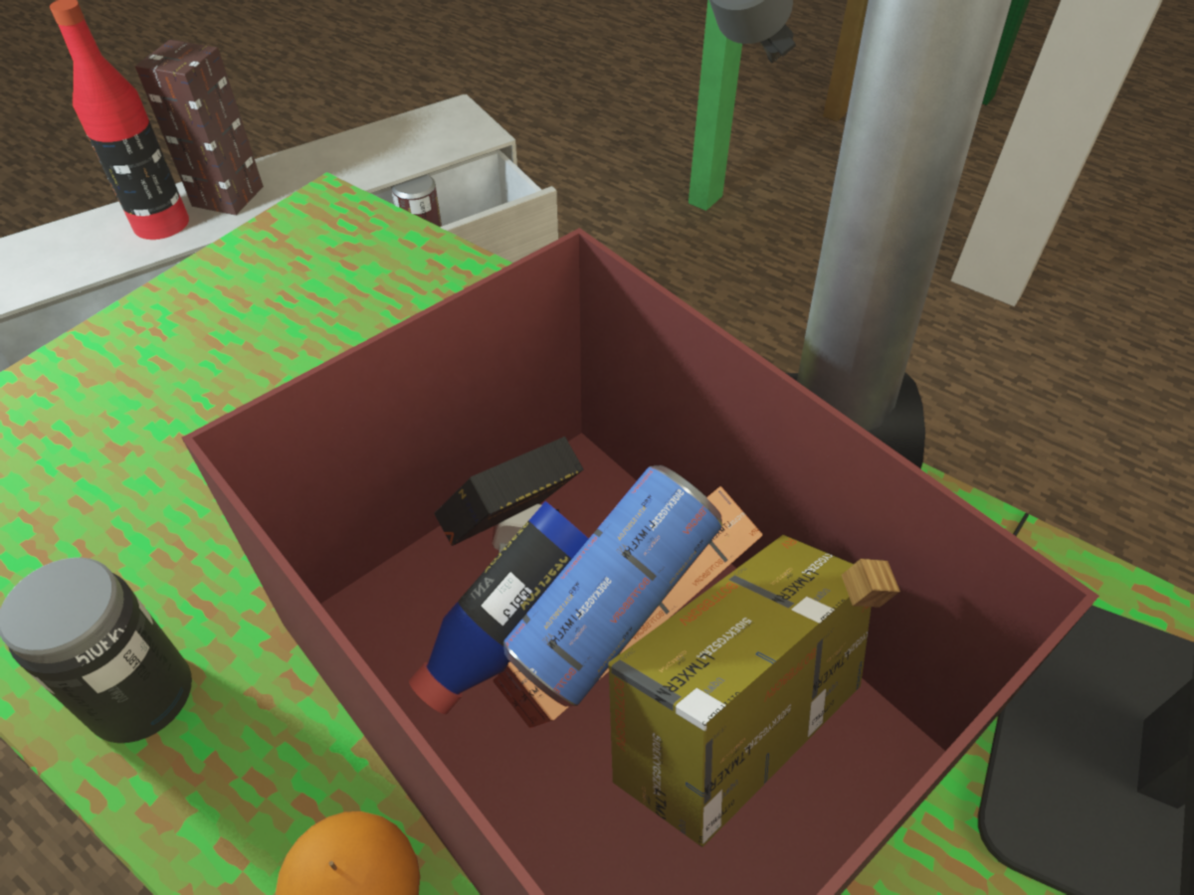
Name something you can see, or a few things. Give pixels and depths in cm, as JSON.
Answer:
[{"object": "jar", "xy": [96, 649], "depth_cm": 53.8}, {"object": "can", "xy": [613, 586], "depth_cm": 46.9}]

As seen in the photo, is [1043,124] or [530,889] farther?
[1043,124]

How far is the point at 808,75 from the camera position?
2.886m

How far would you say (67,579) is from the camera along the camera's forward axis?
550 mm

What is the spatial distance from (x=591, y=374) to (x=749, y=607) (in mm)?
282

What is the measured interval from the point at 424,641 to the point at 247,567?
0.539 feet

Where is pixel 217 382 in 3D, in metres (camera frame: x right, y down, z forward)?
(-0.359, -0.062, 0.843)

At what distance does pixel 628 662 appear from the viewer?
1.544ft

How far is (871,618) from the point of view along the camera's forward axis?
602mm

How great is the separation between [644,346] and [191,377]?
46.5cm

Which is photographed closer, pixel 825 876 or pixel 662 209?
pixel 825 876

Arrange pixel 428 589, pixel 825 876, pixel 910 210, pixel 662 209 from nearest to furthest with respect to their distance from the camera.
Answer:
pixel 910 210 → pixel 825 876 → pixel 428 589 → pixel 662 209

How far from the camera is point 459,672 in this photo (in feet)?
1.674

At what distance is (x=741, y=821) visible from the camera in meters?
0.585

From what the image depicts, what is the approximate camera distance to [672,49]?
2994mm

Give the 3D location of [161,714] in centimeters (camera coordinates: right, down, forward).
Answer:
(-29.8, 18.3, 61.2)

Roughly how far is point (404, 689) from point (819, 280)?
405 mm

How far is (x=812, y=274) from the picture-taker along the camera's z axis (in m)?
2.241
